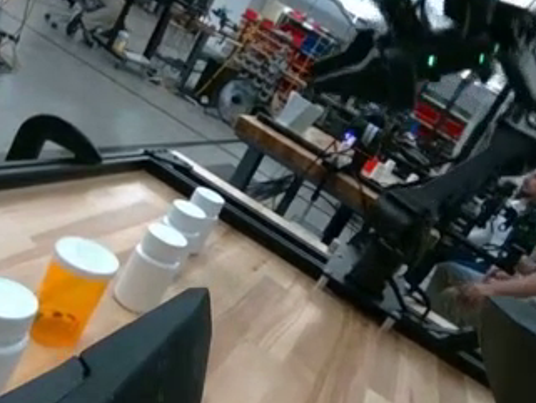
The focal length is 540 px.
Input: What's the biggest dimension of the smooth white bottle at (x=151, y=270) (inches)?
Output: 3.0in.
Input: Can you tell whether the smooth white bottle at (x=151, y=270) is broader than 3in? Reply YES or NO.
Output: NO.
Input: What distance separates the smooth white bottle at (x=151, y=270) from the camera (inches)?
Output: 17.8in.
